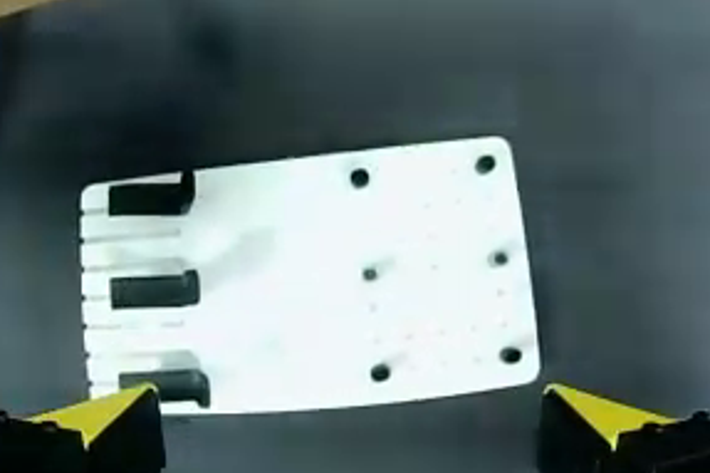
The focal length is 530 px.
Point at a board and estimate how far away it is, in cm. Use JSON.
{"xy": [327, 258], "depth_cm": 32.3}
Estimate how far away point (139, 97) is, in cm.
35.5
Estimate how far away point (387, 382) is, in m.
0.308
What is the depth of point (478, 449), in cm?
30.5
